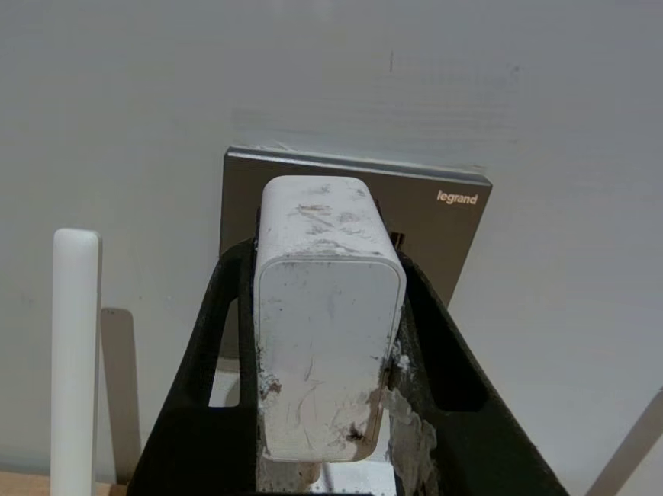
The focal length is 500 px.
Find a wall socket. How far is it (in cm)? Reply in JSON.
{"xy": [441, 222], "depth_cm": 18.3}
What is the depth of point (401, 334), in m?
0.104
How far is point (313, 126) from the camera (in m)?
0.173
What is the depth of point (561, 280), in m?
0.209
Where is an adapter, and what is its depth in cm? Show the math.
Position in the image: (328, 319)
Endpoints: (253, 319), (400, 319)
Span in the image = 400 − 253 = 147 px
Physical span ≈ 3.0 cm
Depth = focal length × physical span / span in the image = 500 × 3.0 / 147 = 10.2 cm
